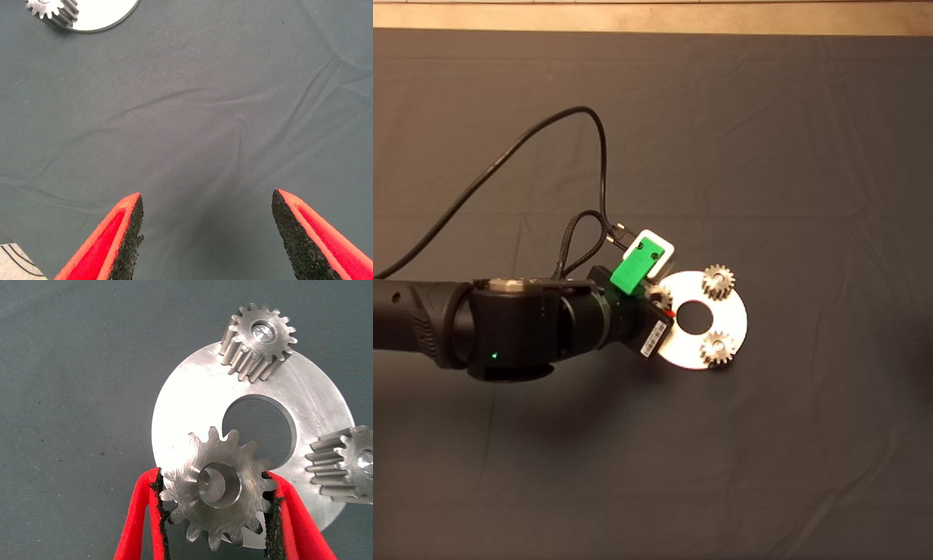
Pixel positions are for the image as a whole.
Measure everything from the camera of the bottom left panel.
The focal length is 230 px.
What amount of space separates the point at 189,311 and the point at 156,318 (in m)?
0.025

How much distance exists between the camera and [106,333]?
156mm

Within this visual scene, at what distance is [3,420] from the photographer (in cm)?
13.4

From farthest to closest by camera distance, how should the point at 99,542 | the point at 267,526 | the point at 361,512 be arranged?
the point at 361,512
the point at 99,542
the point at 267,526

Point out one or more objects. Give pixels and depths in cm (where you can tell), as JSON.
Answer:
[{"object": "flat round silver disc", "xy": [192, 396], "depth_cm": 14.5}, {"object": "small shiny metal gear", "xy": [217, 487]}]

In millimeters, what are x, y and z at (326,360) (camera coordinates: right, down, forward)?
(103, -47, 171)

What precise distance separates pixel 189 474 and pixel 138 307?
0.138m

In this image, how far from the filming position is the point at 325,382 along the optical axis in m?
0.160

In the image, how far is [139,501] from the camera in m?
0.075

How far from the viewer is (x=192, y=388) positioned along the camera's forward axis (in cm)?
14.7

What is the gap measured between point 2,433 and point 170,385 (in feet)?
0.340

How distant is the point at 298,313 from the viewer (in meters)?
0.181

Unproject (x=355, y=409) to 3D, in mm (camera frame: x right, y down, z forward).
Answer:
(120, -10, 162)

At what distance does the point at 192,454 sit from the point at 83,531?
87 millimetres

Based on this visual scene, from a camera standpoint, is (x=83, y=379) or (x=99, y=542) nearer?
(x=99, y=542)

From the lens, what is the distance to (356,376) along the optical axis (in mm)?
170

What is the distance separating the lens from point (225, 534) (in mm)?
78

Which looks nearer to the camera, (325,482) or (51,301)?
(325,482)
